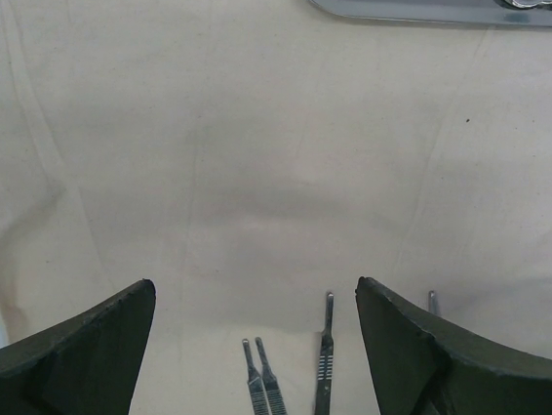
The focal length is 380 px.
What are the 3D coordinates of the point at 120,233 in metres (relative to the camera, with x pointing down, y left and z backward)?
(0.016, 0.094, -0.229)

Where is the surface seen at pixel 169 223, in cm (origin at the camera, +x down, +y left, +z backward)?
(0.9, 6.4, -22.9)

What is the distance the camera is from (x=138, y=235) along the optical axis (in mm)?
230

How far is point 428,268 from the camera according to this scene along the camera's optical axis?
245mm

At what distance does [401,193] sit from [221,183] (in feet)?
0.357

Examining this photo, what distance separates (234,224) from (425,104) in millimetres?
132

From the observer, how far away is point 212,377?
0.843 ft

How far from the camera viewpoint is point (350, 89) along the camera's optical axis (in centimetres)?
21.6

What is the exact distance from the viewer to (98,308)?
11.1 cm

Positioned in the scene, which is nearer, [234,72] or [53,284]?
[234,72]

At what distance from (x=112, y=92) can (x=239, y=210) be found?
96 mm

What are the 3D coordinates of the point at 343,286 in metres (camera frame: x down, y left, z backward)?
(0.051, -0.044, -0.245)

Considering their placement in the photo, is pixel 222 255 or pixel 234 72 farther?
pixel 222 255

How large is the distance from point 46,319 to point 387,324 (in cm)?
22.6

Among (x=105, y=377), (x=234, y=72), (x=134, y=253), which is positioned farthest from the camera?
(x=134, y=253)

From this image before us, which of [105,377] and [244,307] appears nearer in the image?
[105,377]

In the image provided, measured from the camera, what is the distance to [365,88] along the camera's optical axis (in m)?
0.216

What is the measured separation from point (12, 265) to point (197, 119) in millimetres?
146

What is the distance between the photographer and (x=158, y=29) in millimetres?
203

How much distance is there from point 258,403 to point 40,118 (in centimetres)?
22.9

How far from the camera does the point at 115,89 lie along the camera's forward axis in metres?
0.209

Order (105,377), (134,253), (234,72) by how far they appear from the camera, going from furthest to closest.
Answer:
(134,253) > (234,72) > (105,377)

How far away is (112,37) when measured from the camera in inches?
7.98
